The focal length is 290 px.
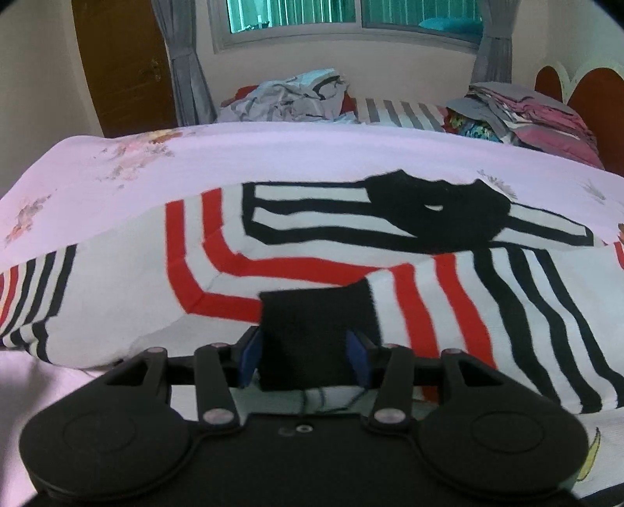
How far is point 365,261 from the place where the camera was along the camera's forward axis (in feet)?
0.698

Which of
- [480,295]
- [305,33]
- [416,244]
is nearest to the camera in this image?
[480,295]

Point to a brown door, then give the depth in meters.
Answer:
(125, 62), 1.379 meters

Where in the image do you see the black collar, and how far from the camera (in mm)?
[437, 211], 248 mm

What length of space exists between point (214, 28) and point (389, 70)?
1.101 m

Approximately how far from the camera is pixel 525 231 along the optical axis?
224mm

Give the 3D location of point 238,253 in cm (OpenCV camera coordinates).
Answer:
(-5.4, -1.0, 22.5)

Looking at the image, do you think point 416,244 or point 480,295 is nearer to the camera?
point 480,295

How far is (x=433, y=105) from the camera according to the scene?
54.70 inches

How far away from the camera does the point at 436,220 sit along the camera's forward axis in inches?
9.48

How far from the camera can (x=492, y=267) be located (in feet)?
0.629

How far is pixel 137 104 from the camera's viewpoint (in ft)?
5.321

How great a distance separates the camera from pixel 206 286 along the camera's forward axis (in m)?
0.203

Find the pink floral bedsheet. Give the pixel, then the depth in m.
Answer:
(273, 156), 0.348 m

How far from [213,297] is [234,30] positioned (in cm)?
191.4

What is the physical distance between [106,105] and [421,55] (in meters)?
2.280

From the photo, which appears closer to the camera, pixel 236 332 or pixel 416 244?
pixel 236 332

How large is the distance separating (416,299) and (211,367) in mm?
136

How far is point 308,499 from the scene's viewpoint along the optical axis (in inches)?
1.41

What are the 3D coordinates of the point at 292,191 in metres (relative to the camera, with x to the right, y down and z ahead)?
(-0.014, -0.073, 0.279)

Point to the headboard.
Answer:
(585, 94)
